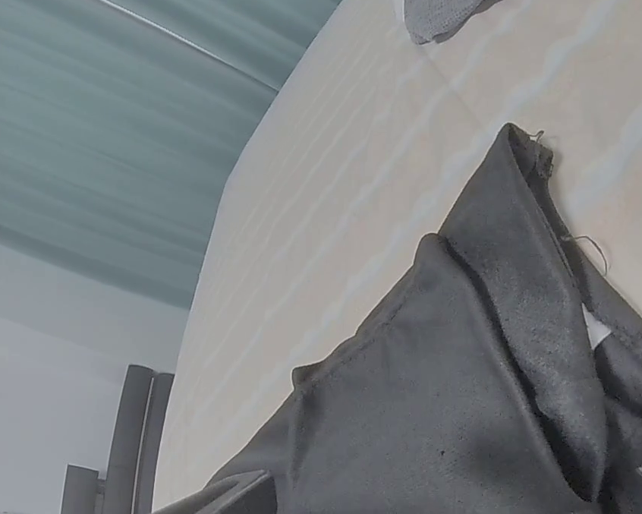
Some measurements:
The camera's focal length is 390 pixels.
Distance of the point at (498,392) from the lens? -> 0.108 metres or so.
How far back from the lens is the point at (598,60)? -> Approximately 0.138 metres.
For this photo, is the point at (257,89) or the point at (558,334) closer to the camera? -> Should be the point at (558,334).
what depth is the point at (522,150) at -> That's 0.143 metres.
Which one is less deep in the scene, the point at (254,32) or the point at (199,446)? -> Looks like the point at (199,446).
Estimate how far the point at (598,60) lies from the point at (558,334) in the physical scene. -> About 0.131 metres, straight-line.
